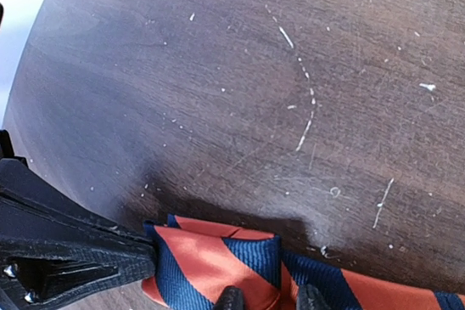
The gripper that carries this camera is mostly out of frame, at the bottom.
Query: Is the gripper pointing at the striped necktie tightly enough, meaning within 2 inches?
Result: Yes.
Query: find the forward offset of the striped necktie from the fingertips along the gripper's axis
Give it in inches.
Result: 0.4
